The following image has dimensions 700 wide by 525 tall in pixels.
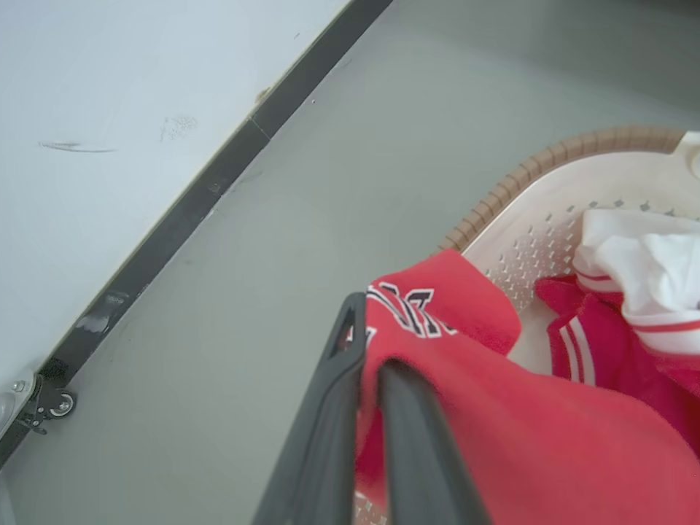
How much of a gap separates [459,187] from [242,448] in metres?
0.37

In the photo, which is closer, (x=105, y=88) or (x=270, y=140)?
(x=105, y=88)

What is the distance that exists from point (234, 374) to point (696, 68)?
1.946 feet

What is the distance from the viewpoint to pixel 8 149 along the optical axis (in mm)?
376

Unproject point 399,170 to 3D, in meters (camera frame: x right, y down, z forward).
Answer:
(0.060, -0.112, 0.430)

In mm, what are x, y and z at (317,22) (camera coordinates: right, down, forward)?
(-45, -337, 504)

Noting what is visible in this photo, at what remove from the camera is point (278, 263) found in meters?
0.46

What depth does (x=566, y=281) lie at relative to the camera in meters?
0.26

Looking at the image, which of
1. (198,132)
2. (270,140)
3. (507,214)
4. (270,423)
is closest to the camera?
(507,214)

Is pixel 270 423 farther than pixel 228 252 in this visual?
No

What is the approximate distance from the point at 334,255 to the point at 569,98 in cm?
31.5

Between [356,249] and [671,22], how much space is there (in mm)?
423

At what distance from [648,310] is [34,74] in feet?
1.75

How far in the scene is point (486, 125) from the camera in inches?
15.76

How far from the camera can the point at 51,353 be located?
0.51 m

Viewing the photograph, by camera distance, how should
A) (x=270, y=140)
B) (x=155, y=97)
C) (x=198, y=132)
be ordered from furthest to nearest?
(x=270, y=140), (x=198, y=132), (x=155, y=97)

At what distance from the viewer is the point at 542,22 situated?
420 millimetres

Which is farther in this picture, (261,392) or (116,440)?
(116,440)

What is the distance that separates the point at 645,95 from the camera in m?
0.33

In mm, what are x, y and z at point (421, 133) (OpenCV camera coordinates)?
(89, -160, 436)

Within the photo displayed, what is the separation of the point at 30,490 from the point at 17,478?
0.04 meters

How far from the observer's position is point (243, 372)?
0.41m

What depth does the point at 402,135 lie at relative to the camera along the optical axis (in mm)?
447
